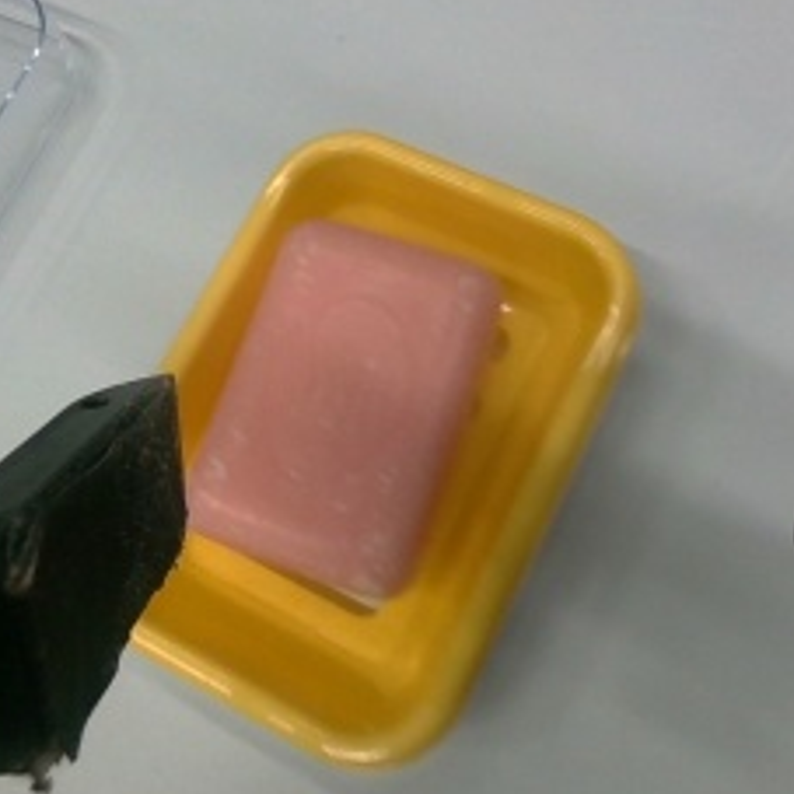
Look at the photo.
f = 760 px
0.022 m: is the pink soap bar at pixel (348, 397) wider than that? yes
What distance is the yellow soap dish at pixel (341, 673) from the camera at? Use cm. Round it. 17 cm or so.
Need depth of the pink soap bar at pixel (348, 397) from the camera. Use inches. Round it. 6 in, roughly.
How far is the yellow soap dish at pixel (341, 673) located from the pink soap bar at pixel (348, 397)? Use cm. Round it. Just about 6 cm.
